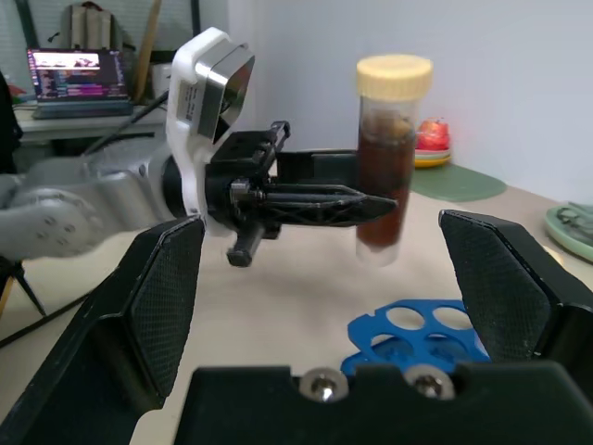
Estimate depth: the spot at (500, 247). Report lengths in centimetres.
Somewhere near 7.6 centimeters.
What depth does the camera see the spot at (165, 254) at? Report lengths in centimetres.
I'd say 7.6 centimeters.
What is the depth value of the spot at (147, 248)? Report lengths in centimetres.
Around 7.5 centimeters.
Which is further off, the spot at (187, 193) or the spot at (446, 162)?
The spot at (446, 162), it's more distant.
What's the camera depth reading for the spot at (273, 204)? Report lengths in centimetres.
Roughly 20.4 centimeters from the viewpoint.
